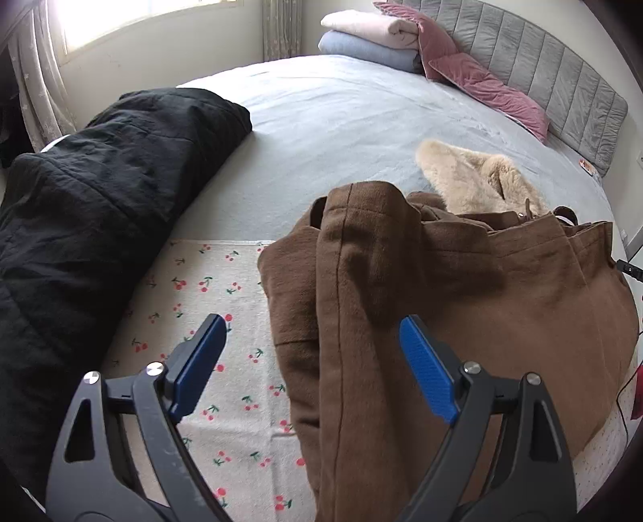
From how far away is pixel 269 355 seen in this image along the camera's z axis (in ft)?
0.559

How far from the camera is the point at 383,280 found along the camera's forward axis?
14.0cm

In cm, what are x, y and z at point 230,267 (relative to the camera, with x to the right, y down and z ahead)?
(-7.6, 1.2, 21.8)

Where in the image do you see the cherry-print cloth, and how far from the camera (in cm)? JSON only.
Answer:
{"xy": [216, 288], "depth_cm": 20.4}

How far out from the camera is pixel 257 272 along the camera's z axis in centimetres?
21.6

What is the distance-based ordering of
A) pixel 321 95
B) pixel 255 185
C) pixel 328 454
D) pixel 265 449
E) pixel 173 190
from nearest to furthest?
pixel 328 454 → pixel 265 449 → pixel 173 190 → pixel 255 185 → pixel 321 95

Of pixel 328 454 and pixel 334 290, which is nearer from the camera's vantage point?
pixel 328 454

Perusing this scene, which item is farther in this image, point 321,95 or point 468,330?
point 321,95

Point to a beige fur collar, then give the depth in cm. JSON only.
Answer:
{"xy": [474, 180], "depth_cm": 23.5}

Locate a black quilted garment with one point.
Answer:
(88, 201)

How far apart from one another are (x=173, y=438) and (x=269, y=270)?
0.431ft

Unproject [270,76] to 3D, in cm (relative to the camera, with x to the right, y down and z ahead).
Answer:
(-14.2, -58.9, 66.3)

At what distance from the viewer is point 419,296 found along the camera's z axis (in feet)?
0.505

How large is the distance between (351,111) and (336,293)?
1.565 ft

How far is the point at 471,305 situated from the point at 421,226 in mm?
72

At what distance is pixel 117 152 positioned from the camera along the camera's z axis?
0.704 ft

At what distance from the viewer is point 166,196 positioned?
0.223m

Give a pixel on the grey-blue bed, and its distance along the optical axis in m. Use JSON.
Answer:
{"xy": [353, 121], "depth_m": 0.432}

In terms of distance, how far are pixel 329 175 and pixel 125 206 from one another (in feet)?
0.802

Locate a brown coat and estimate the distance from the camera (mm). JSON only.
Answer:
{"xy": [461, 305], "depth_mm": 156}

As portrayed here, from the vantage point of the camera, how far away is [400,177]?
317 millimetres

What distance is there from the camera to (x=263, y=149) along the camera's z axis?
0.352 meters
